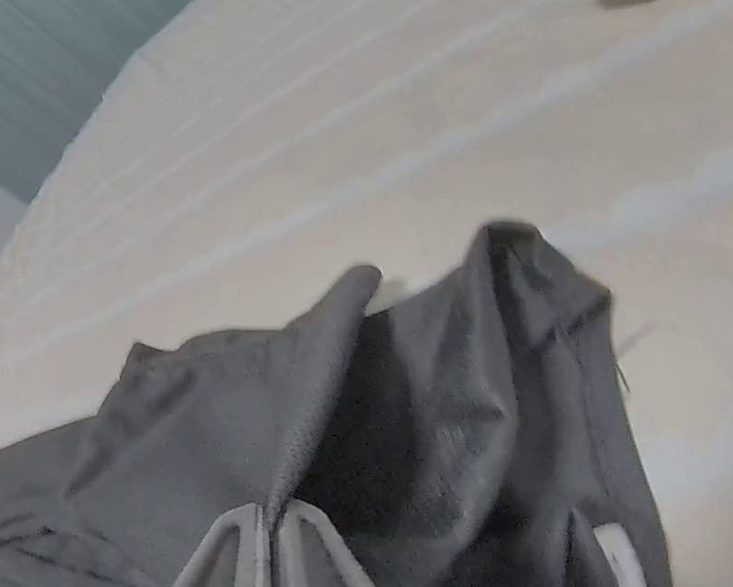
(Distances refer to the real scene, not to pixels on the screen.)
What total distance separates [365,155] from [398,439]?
0.524 ft

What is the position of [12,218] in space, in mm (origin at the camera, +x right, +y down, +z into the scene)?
(-1763, -369, 1930)

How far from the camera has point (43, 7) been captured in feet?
4.168

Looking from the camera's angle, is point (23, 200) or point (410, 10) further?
point (23, 200)

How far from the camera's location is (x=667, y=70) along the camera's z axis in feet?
0.537

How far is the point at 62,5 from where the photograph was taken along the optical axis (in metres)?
1.280

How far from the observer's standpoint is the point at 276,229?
251 mm

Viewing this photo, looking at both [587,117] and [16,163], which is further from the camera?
[16,163]

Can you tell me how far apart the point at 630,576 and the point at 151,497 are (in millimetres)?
153

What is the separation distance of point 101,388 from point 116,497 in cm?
12.6

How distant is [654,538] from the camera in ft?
0.323

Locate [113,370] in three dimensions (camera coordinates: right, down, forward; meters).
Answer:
(-0.160, 0.052, 0.274)

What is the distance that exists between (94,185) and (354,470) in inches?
23.24

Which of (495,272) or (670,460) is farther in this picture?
(495,272)

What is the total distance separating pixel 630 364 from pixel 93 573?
0.213 meters

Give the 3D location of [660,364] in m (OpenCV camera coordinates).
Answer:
(0.079, 0.019, 0.121)

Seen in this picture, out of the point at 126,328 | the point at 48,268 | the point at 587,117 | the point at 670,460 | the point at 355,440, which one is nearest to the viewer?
the point at 670,460

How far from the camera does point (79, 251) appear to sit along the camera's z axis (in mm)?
441

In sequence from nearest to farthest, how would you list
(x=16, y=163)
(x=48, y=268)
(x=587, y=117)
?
(x=587, y=117) < (x=48, y=268) < (x=16, y=163)

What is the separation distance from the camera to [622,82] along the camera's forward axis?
17.3cm

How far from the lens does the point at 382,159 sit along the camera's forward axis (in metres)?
0.233

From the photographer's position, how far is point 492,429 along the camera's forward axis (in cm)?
11.4

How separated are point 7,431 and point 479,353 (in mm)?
394
